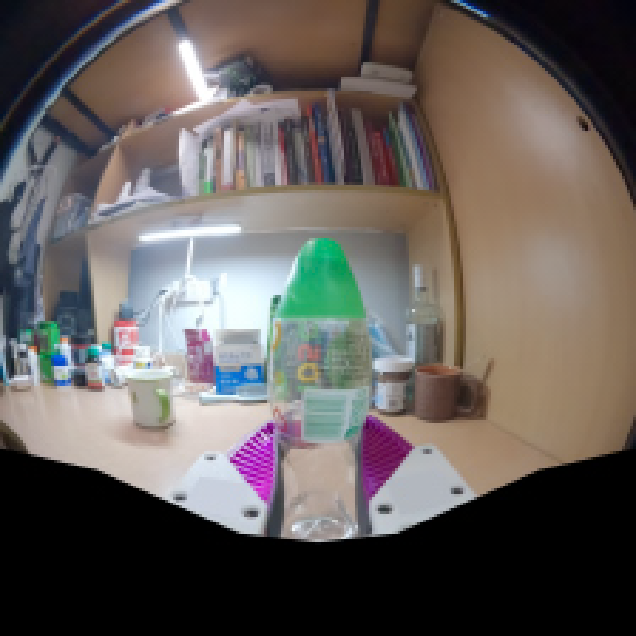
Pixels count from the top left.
which one closer to camera, the spot at pixel (438, 410) or the spot at pixel (418, 276)?
The spot at pixel (438, 410)
Estimate the camera's range to the spot at pixel (498, 444). Give it in inches. Round it.
10 inches
Estimate the real-world distance between the spot at pixel (498, 444) and the spot at pixel (418, 276). Give it in inches. Round it.
16 inches
Which would the camera see as farther away: the spot at pixel (467, 310) or the spot at pixel (248, 342)?
The spot at pixel (248, 342)
Distance of the spot at pixel (146, 455) from the lens (inches)? Round it.
9 inches
